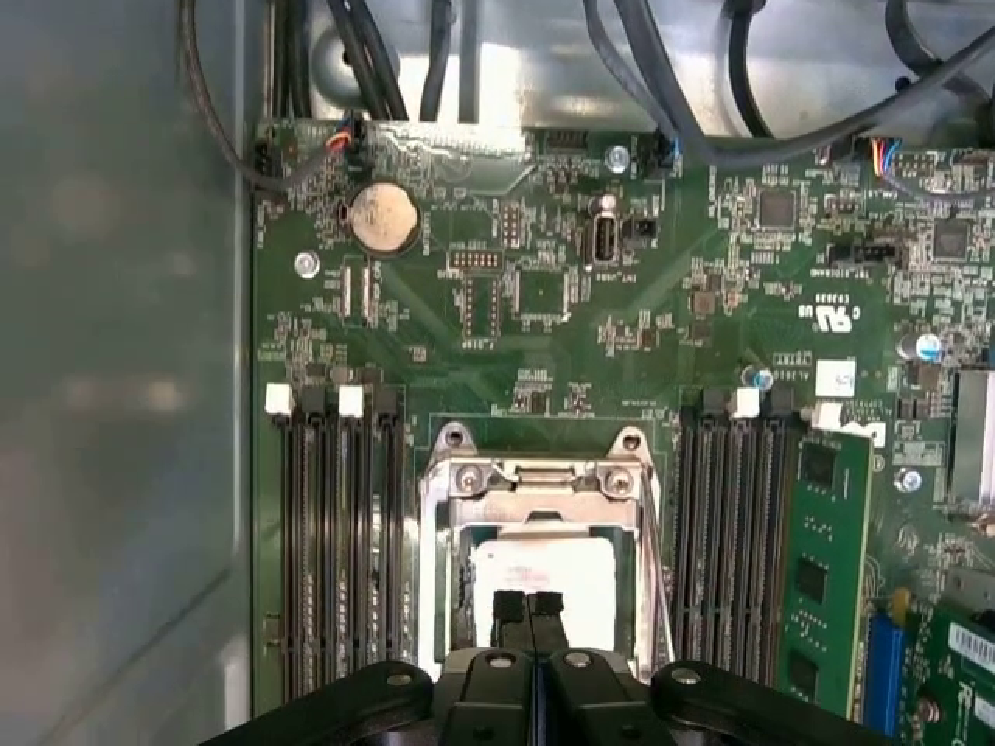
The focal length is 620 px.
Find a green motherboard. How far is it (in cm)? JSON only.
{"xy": [551, 291], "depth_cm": 19.2}
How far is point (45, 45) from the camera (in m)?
0.099
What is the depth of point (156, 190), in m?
0.135
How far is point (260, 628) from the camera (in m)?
0.194
